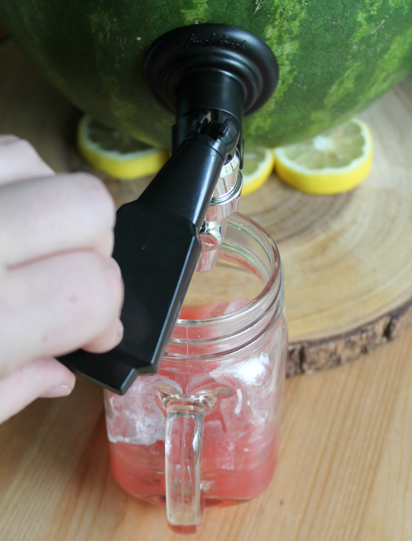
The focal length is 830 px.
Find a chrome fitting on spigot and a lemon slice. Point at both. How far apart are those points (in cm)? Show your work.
Chrome fitting on spigot: pixel (219, 212), depth ~ 34.6 cm
Lemon slice: pixel (327, 159), depth ~ 51.0 cm
Difference in the image plane ~ 8.1 cm
Depth difference = 51.0 - 34.6 = 16.4 cm
Distance = sqrt(difference in the image plane**2 + depth difference**2) = sqrt(8.1**2 + 16.4**2) = 18.3 cm
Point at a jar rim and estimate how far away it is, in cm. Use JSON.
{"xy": [251, 306], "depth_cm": 34.0}
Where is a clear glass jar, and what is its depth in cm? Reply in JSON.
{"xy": [211, 390], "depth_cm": 35.4}
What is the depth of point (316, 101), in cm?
42.2
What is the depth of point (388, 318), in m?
0.44
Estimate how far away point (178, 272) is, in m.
0.29
